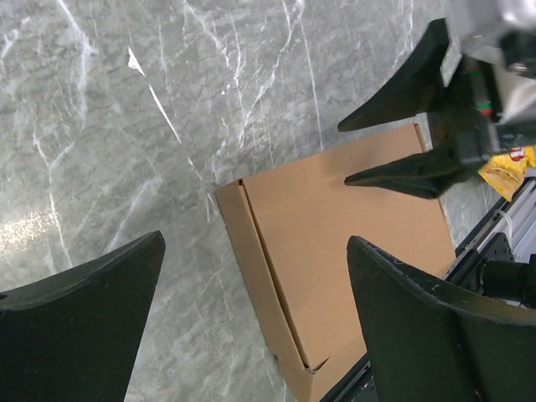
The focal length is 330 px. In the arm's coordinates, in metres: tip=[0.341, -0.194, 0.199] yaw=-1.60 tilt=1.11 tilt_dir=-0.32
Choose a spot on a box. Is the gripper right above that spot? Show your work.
Box: at (293, 215)
Spot straight below the gripper: (166, 246)
Offset right in the picture ≈ 0.098 m
Offset up in the picture ≈ 0.029 m
Picture right, in the arm's axes = (cos(yaw), sin(yaw)) = (cos(-1.60), sin(-1.60)) = (-0.029, -1.000)
Picture up, in the arm's axes = (-sin(yaw), cos(yaw)) = (1.000, -0.029)
Move = offset right × picture right + offset up × picture up = 0.098 × (-0.029, -1.000) + 0.029 × (1.000, -0.029) = (0.026, -0.099) m
Goal = tip + move = (0.341, -0.194) + (0.026, -0.099) = (0.367, -0.293) m
Length of the move = √(0.026² + (-0.099)²) = 0.102 m
Lined up (within 0.02 m)? 0.102 ≥ 0.02, so no
